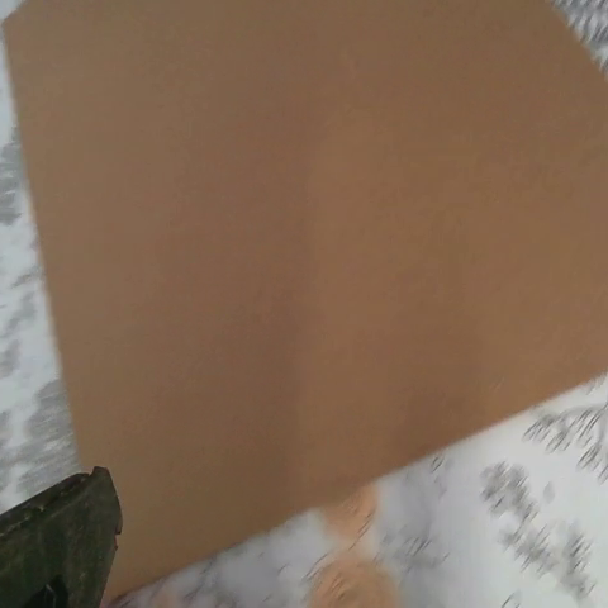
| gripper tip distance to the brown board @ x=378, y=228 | 16.5 centimetres. |
